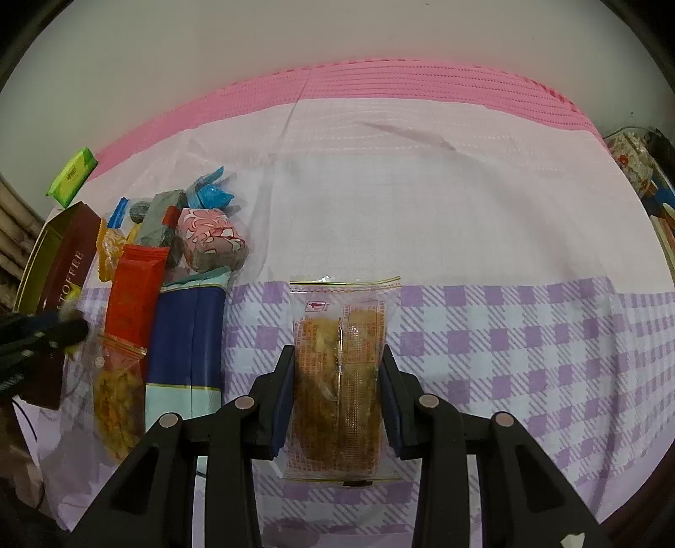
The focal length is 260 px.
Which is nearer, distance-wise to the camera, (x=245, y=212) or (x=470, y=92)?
(x=245, y=212)

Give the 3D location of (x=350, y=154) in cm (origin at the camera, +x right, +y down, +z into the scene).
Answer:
(1.1, -10.7, 19.2)

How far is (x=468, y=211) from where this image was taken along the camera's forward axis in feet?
0.51

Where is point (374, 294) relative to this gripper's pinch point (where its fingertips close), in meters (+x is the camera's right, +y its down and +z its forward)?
(0.018, -0.032, 0.003)

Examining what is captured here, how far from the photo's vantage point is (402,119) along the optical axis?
21.1 cm

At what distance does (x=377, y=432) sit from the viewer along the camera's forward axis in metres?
0.10

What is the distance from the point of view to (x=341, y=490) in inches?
3.83

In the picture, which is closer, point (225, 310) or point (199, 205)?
point (225, 310)

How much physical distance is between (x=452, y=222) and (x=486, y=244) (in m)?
0.03

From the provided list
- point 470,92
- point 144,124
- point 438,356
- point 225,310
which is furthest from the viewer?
point 144,124

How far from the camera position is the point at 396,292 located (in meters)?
0.14

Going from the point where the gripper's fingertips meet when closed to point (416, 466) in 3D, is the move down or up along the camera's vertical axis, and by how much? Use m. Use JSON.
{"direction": "down", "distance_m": 0.051}

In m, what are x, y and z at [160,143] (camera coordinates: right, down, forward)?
(-0.265, -0.215, 0.279)

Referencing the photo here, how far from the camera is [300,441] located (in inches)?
3.92

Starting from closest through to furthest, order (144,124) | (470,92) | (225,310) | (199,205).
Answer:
(225,310), (199,205), (470,92), (144,124)

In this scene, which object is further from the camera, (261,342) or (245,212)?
(245,212)

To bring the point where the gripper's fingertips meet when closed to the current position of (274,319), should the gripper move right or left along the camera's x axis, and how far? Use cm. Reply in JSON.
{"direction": "left", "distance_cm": 3.5}

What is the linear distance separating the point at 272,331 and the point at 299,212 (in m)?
0.08

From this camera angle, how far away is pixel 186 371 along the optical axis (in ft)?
0.39

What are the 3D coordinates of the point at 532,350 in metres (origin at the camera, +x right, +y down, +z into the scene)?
(0.112, 0.037, 0.114)

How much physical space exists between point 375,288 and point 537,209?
14.8 cm

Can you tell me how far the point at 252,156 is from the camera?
0.688ft

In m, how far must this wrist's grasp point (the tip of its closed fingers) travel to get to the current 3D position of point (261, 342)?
0.04

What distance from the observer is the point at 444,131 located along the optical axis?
0.651 ft

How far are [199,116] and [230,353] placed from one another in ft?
1.18

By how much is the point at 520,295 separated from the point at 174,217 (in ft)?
0.79
